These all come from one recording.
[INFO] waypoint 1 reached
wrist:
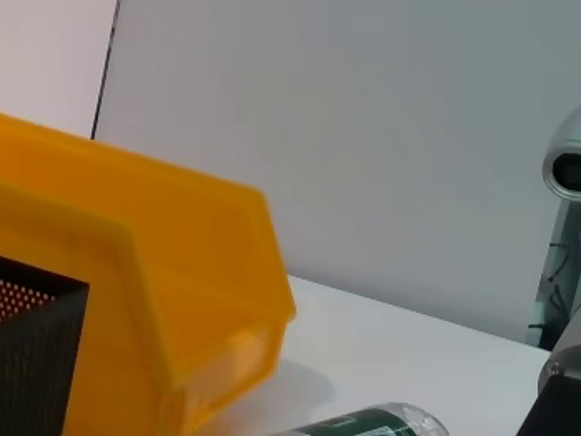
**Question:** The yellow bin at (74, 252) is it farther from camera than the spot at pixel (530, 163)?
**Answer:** nope

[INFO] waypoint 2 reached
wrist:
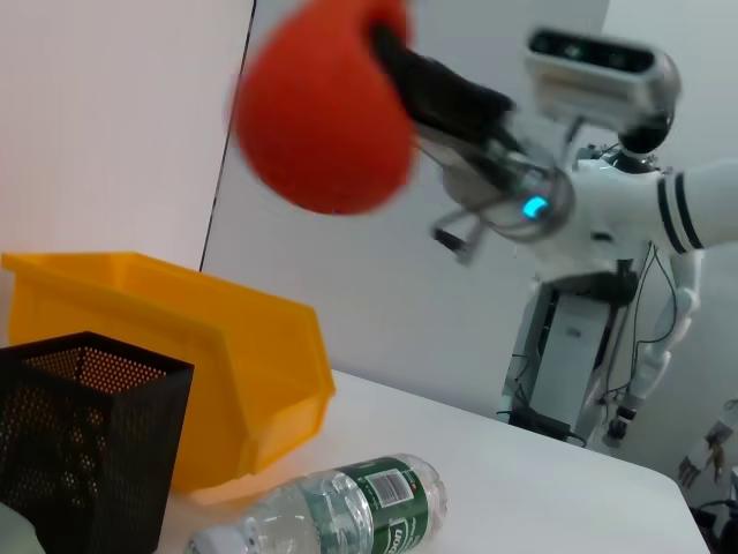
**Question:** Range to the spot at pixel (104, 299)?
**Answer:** around 46.6 cm

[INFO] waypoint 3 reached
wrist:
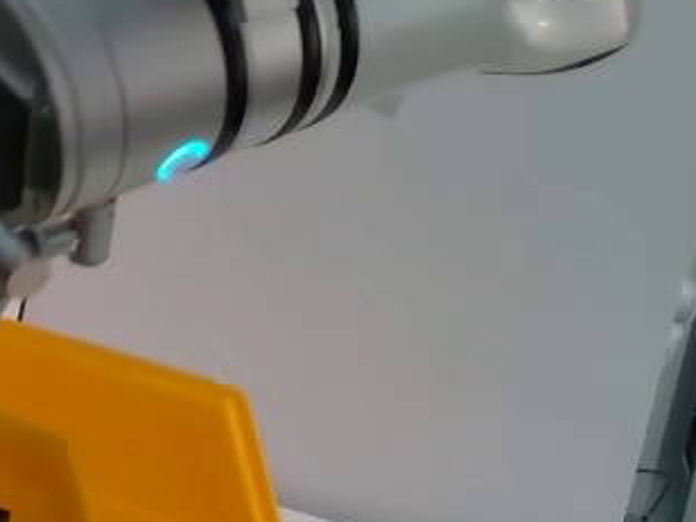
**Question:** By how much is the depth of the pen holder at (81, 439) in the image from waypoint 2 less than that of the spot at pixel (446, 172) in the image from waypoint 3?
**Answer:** 50.2 cm

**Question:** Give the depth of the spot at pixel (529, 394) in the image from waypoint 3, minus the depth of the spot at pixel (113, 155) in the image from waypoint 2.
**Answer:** 14.0 cm

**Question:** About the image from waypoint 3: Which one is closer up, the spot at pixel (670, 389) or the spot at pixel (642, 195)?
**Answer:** the spot at pixel (642, 195)

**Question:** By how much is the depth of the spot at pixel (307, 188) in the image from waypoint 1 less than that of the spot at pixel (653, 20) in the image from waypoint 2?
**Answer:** 165.4 cm

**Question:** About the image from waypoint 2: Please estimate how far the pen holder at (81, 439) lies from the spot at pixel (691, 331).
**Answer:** around 258.5 cm

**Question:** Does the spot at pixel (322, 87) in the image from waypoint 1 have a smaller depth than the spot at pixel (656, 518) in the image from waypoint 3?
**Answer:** yep

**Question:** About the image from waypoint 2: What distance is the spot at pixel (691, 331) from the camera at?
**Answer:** around 254.8 cm

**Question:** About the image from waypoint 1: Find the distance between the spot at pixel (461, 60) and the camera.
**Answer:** around 79.9 cm

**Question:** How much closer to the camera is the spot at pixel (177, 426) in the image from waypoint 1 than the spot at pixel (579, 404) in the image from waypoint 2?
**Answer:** 204.8 cm

